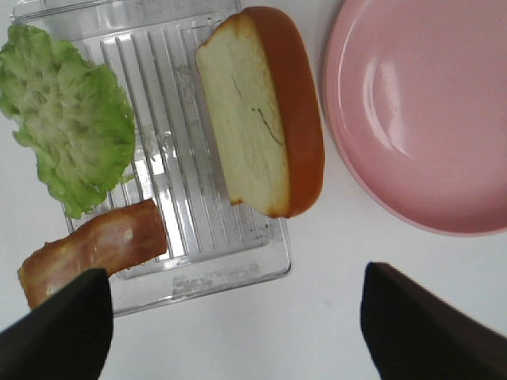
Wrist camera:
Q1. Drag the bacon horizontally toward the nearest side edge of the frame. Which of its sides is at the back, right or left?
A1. right

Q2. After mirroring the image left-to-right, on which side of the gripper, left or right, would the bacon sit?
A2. right

